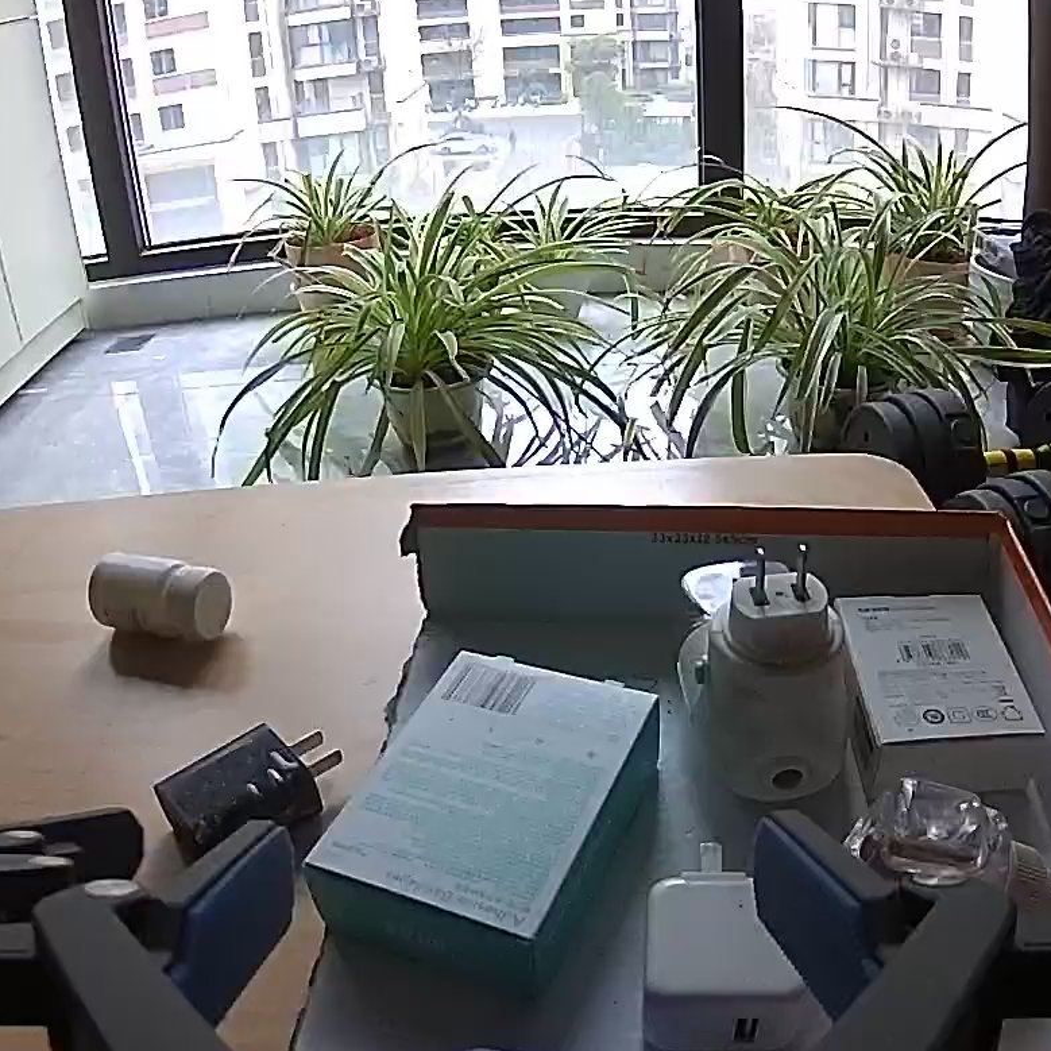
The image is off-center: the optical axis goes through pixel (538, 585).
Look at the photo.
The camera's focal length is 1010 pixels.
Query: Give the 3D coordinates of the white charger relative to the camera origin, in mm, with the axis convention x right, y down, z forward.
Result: (46, 89, 230)
